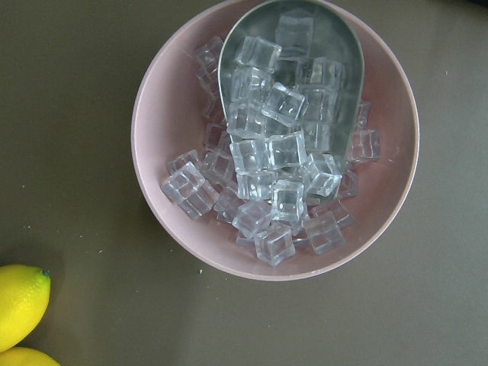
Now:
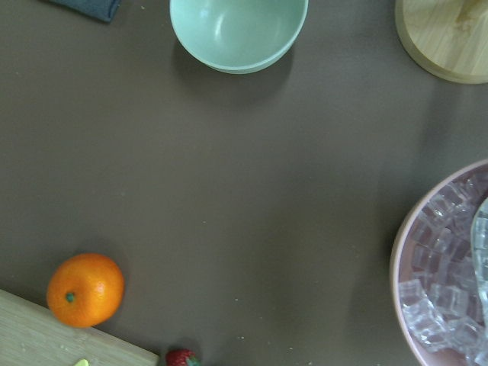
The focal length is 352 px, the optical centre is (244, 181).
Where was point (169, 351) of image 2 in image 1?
out of view
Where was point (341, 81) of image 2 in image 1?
out of view
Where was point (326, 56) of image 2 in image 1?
out of view
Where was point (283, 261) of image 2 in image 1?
[75, 144]
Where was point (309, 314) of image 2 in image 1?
[103, 200]
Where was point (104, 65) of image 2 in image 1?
out of view
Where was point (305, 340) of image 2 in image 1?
[97, 227]
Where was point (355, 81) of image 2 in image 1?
out of view
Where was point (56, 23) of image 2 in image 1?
out of view
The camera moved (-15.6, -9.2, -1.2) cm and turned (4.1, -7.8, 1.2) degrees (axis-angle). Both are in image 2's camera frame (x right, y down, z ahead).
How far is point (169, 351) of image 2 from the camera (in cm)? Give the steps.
In image 1: out of view, so can't triangulate
Depth ≈ 37.5 cm
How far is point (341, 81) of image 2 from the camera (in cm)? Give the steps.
In image 1: out of view, so can't triangulate
Depth ≈ 37.4 cm
